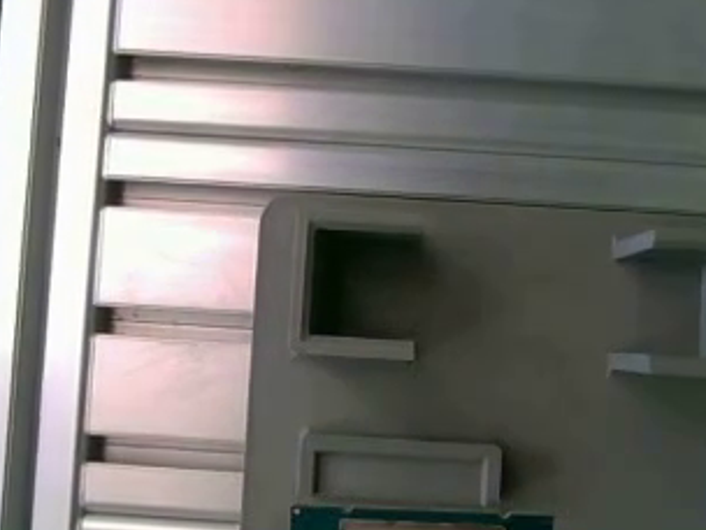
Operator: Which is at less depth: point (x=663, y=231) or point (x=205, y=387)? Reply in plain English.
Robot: Point (x=663, y=231) is nearer.
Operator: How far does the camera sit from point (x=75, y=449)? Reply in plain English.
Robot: Close to 0.285 metres.
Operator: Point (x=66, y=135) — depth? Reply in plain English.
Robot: About 0.290 metres.
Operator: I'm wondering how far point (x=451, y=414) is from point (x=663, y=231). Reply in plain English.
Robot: About 0.082 metres apart.
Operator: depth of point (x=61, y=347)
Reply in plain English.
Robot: That's 0.286 metres.
